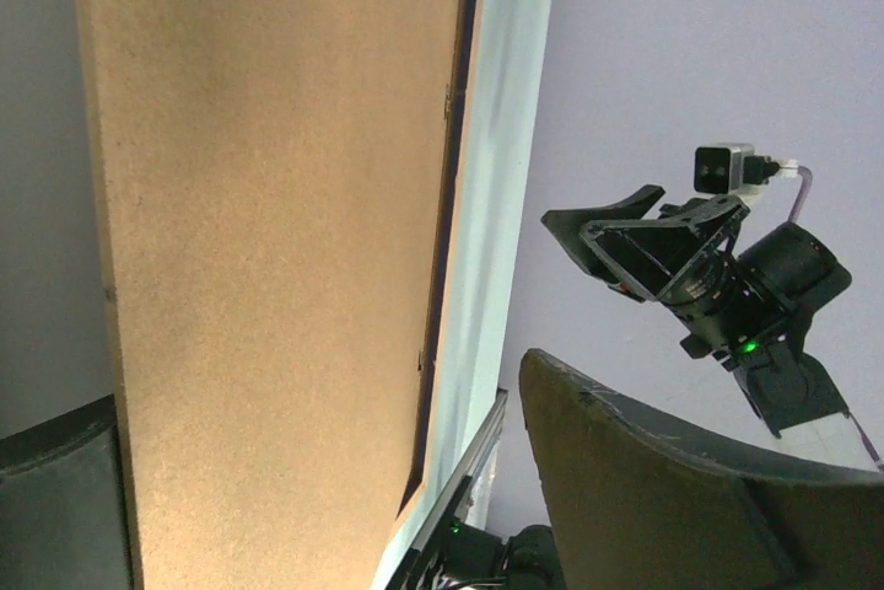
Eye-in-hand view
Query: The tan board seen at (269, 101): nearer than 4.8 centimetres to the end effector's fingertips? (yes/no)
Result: no
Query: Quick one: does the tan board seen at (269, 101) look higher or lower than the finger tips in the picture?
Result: higher
